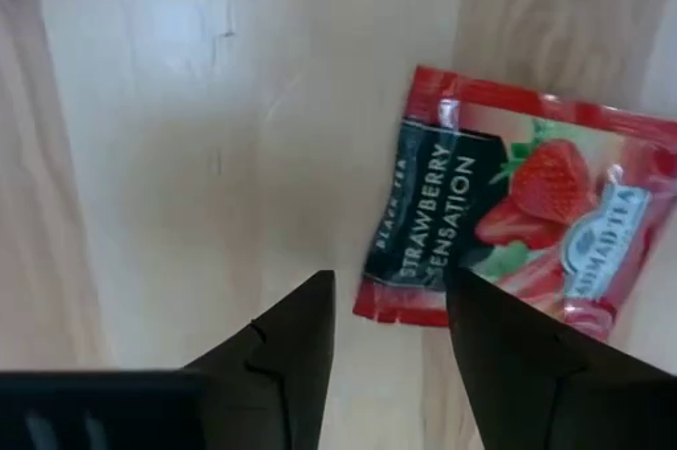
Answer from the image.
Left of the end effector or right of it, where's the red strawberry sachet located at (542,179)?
Right.
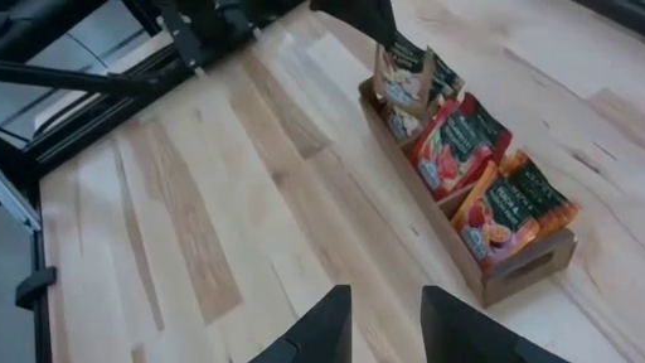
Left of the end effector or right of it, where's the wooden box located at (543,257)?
Right.
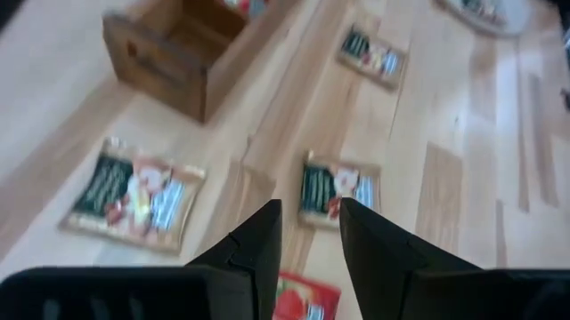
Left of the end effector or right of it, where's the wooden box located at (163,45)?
Left.
